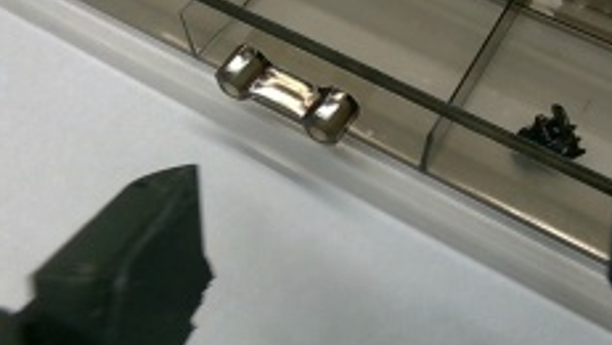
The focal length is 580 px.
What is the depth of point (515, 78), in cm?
16.2
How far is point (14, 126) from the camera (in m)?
0.150
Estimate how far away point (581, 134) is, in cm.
15.3
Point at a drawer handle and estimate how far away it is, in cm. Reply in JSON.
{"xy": [321, 107], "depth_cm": 13.2}
